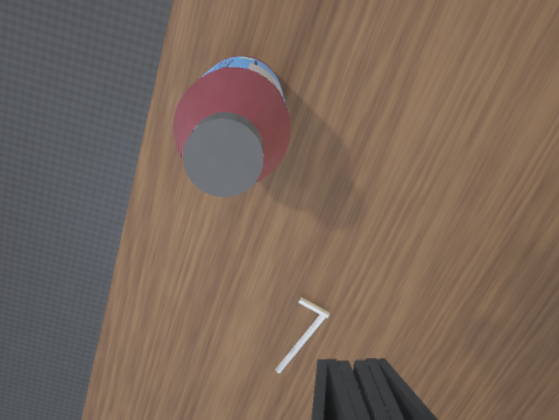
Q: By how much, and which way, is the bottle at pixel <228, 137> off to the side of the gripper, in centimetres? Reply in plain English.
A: The sideways correction needed to align the end effector with the bottle at pixel <228, 137> is 2.2 centimetres left.
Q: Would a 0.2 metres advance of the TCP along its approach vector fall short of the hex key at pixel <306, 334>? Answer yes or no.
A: Yes.
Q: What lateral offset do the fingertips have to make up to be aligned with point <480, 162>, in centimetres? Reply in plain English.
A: Seen from the wrist camera, point <480, 162> is offset from the fingertips by 15.6 centimetres right.
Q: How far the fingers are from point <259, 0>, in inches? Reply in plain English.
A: The separation between the fingertips and point <259, 0> measures 10.3 inches.
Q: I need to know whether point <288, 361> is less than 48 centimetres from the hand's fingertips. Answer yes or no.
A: Yes.
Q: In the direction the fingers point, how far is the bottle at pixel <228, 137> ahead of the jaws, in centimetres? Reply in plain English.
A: The along-axis distance from the fingertips to the bottle at pixel <228, 137> works out to 9.5 centimetres.
